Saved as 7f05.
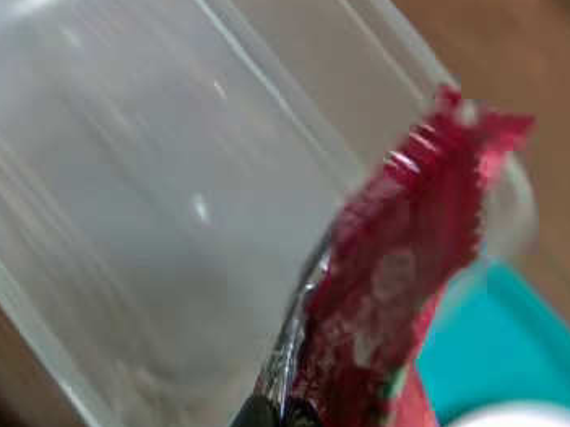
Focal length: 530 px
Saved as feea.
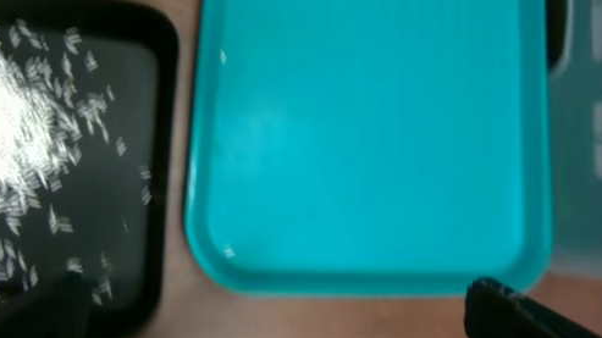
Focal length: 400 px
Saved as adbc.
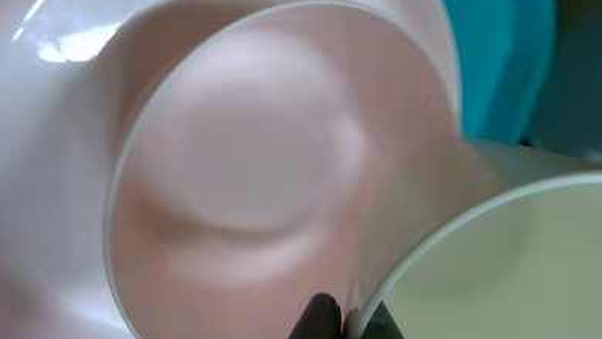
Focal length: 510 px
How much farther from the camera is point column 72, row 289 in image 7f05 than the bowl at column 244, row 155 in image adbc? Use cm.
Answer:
7.0 cm
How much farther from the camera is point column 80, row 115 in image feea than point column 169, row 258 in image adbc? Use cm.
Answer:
5.2 cm
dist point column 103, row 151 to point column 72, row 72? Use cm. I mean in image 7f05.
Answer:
5.0 cm
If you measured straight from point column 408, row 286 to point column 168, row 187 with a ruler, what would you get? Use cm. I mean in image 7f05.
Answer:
21.7 cm
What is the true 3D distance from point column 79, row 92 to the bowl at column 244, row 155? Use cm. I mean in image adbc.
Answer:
5.9 cm
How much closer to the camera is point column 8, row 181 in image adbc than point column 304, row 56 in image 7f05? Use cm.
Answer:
19.1 cm
